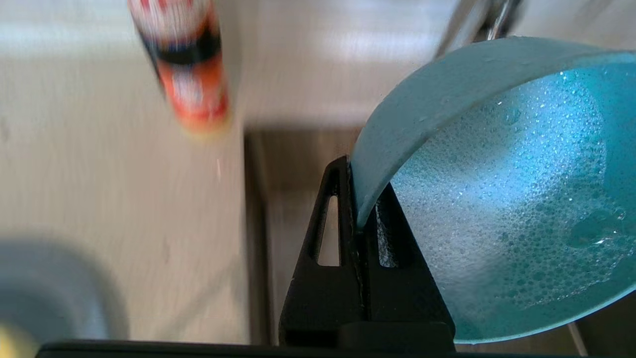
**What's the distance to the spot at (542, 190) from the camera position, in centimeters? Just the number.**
16.2

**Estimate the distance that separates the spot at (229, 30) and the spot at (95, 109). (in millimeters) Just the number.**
172

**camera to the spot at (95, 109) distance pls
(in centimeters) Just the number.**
34.6

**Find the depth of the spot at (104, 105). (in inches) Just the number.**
13.7

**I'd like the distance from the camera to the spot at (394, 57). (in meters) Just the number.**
0.402

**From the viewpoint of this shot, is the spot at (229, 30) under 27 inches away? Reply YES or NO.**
YES

